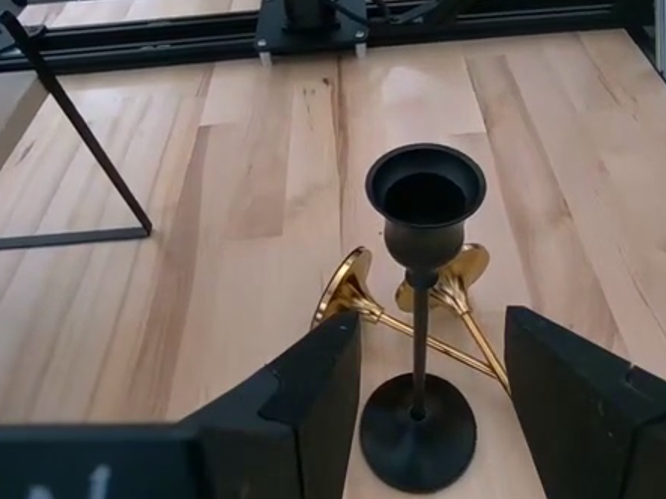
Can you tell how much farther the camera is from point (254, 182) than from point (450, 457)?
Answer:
around 166 millimetres
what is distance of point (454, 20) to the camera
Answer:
around 528 millimetres
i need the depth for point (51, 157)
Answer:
around 488 millimetres
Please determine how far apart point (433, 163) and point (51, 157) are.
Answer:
around 461 millimetres
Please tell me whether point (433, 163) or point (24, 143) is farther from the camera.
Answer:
point (24, 143)
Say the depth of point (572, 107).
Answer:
around 442 millimetres
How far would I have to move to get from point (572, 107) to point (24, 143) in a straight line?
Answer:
around 531 millimetres
